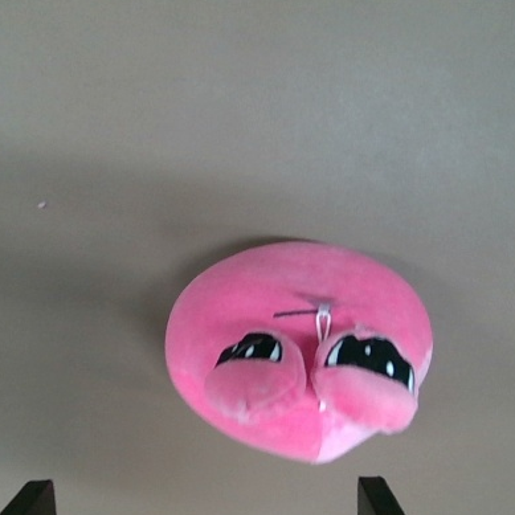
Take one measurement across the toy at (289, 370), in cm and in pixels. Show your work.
Actual size ≈ 14.3 cm
Endpoints: (267, 450), (326, 245)
Size in the image = sqrt((326 - 267)^2 + (450 - 245)^2) = 213 px
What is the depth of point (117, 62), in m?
0.39
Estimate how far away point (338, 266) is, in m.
0.34
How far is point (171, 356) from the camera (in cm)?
35.1
